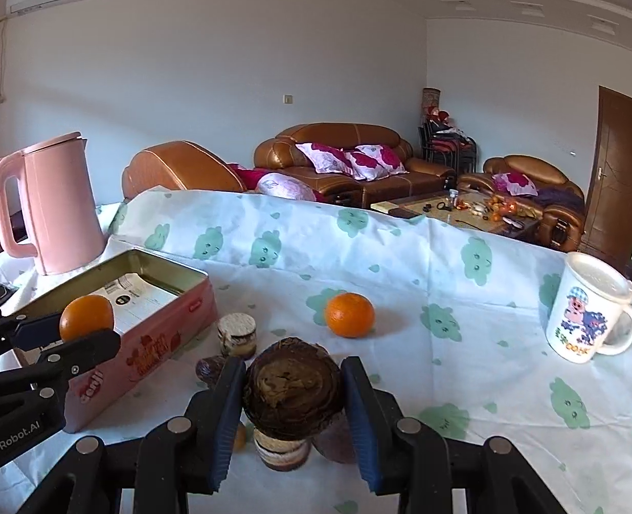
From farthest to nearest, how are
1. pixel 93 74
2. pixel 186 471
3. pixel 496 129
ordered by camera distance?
pixel 496 129, pixel 93 74, pixel 186 471

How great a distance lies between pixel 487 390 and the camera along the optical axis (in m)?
0.22

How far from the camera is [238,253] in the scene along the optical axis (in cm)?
43.1

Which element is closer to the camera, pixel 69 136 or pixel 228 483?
pixel 228 483

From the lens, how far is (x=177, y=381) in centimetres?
22.5

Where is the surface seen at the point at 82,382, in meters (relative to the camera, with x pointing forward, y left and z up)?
(0.167, 0.168, -0.088)

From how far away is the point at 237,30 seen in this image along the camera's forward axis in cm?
214.2

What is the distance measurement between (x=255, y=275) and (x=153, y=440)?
1.067 ft

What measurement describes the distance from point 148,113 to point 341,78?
205.3cm

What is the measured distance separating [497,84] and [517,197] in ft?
5.81

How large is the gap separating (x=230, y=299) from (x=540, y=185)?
374.6 centimetres

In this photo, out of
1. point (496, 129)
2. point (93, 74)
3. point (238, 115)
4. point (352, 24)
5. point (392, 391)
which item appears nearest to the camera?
point (392, 391)

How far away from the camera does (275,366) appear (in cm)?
10.3

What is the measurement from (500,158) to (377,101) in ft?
5.48

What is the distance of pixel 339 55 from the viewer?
290.2 cm

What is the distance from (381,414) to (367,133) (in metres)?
3.44

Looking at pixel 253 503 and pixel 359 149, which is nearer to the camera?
pixel 253 503

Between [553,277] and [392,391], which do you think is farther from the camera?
[553,277]

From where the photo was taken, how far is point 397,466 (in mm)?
63

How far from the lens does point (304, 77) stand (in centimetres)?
275.2

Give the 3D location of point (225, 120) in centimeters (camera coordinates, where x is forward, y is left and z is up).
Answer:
(242.5, 74.3, 117.8)

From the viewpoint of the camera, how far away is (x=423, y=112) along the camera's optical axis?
399.2cm

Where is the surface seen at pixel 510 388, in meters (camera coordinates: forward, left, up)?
(0.224, -0.177, -0.112)
